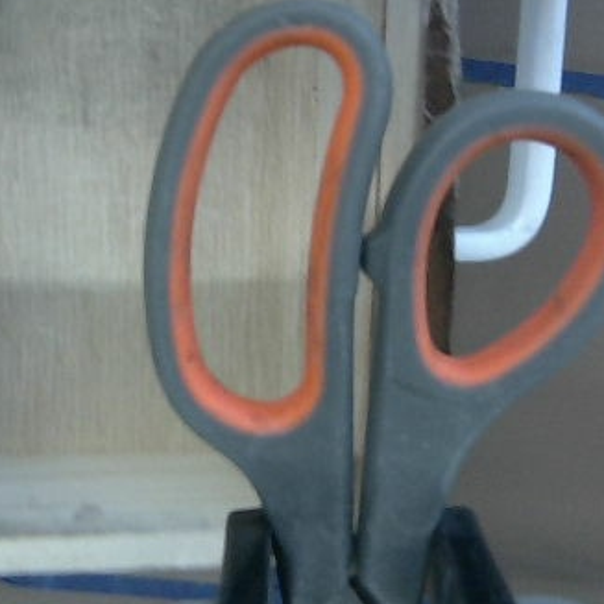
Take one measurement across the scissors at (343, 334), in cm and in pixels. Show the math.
Real span ≈ 6.6 cm
Edges: (146, 221), (491, 420)
Span in the image = √((491 − 146)² + (420 − 221)²) = 398 px
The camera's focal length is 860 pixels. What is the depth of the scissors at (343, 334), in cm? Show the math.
Distance from the camera = focal length × real span ÷ span in the image = 860 × 6.6 ÷ 398 = 14.3 cm
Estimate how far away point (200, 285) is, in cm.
25.0
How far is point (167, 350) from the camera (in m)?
0.143
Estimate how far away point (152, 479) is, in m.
0.239
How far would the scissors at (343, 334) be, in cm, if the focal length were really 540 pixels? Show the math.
Distance from the camera = focal length × real span ÷ span in the image = 540 × 6.6 ÷ 398 = 9.0 cm
